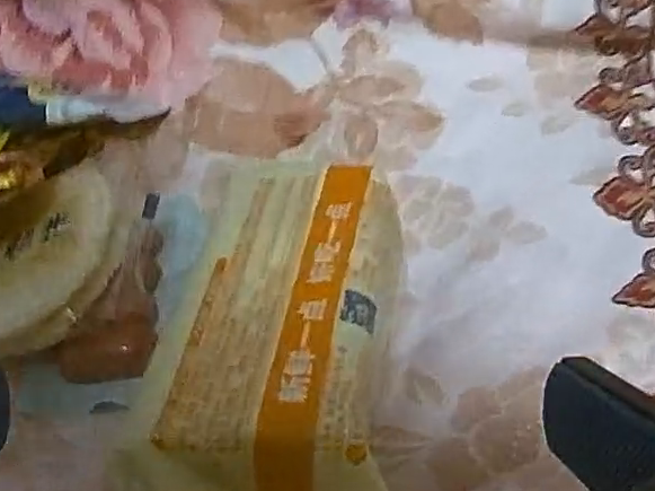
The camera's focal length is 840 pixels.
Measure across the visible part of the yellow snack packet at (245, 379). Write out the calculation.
Actual size ≈ 6.3 cm
Opposite edges: (143, 385), (387, 372)
Apparent size = √((387 − 143)² + (385 − 372)²) = 244 px
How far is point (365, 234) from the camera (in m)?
0.226
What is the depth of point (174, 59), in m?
0.372
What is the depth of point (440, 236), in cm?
29.2
